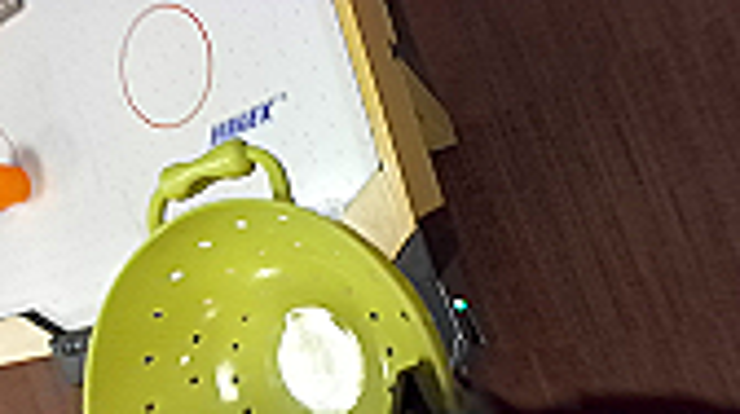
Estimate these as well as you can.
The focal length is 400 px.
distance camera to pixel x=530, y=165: 100.3 cm
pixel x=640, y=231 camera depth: 93.3 cm
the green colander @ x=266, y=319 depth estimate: 19.4 cm
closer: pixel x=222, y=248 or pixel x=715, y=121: Pixel x=222, y=248
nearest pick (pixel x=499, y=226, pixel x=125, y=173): Pixel x=125, y=173
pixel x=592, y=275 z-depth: 98.1 cm
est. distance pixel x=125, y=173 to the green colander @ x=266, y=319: 33.2 cm
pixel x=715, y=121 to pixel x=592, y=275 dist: 42.5 cm
